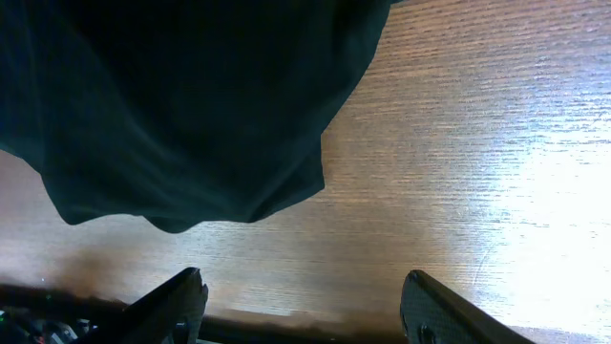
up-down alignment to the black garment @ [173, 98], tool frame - up 3.5 centimeters
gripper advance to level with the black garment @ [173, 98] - 10.7 centimeters
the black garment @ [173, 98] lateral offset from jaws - left 7.5 centimeters
